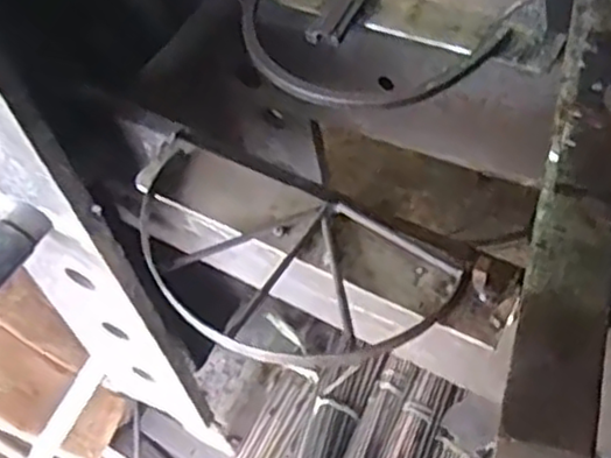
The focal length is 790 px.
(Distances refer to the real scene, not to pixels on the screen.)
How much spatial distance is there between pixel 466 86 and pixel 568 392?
0.366 meters

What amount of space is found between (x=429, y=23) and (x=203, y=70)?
0.260 m

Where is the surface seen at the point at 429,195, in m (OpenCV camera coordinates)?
(0.266, -0.072, 1.669)

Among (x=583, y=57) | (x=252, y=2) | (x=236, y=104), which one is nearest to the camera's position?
(x=583, y=57)

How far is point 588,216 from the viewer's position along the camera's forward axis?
1.472 ft

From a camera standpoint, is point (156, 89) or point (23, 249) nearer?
point (23, 249)

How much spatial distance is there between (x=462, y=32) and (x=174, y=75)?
0.288 m

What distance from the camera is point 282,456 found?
1008mm

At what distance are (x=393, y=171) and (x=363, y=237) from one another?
46.26 inches

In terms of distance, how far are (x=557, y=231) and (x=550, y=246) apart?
0.011 meters

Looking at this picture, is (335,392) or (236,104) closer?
(236,104)

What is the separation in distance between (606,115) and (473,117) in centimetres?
23.7

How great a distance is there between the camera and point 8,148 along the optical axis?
0.557 meters

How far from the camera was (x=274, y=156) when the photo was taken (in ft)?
3.089

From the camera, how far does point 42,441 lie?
3.105 ft

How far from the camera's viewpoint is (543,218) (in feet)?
1.517

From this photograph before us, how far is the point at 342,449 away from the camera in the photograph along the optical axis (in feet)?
3.238

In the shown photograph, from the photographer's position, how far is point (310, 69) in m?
0.703

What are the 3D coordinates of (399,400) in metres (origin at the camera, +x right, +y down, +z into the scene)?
(0.123, 0.221, 1.028)

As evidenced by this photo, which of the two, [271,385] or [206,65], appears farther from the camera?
[271,385]

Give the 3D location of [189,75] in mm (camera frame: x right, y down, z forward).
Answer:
(-112, -152, 792)

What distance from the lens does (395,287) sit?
1.652 ft

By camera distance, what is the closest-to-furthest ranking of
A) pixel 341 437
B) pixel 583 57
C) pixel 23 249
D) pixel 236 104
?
pixel 583 57 → pixel 23 249 → pixel 236 104 → pixel 341 437
